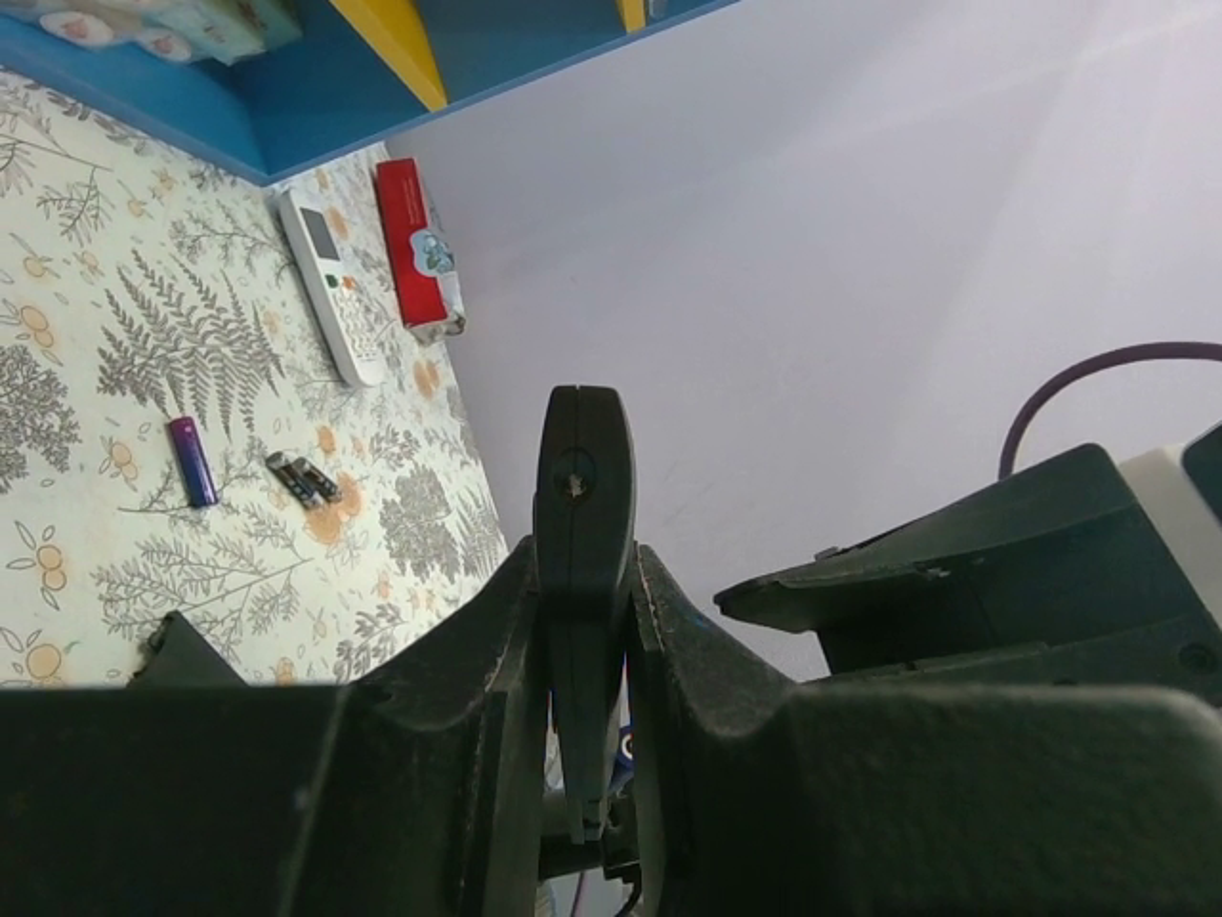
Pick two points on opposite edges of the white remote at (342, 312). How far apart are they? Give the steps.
Real size: about 14.2 cm
Edge pixels: (294, 190), (372, 385)
Size in the image = sqrt((372 - 294)^2 + (385 - 190)^2) = 210 px
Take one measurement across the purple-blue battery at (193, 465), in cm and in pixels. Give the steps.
Real size: about 4.1 cm
Edge pixels: (180, 419), (205, 506)
Size in the image = sqrt((205 - 180)^2 + (506 - 419)^2) = 91 px
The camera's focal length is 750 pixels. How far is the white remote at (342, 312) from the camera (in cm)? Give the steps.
Depth = focal length * real size / size in the image = 750 * 14.2 / 210 = 50.7 cm
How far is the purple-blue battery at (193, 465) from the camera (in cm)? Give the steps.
Depth = focal length * real size / size in the image = 750 * 4.1 / 91 = 33.8 cm
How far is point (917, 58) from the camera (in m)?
0.794
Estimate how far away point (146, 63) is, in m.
0.391
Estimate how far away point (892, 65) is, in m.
0.798
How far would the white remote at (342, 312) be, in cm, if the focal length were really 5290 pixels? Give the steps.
Depth = focal length * real size / size in the image = 5290 * 14.2 / 210 = 357.7 cm
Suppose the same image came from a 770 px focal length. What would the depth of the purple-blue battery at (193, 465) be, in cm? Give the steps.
Depth = focal length * real size / size in the image = 770 * 4.1 / 91 = 34.7 cm
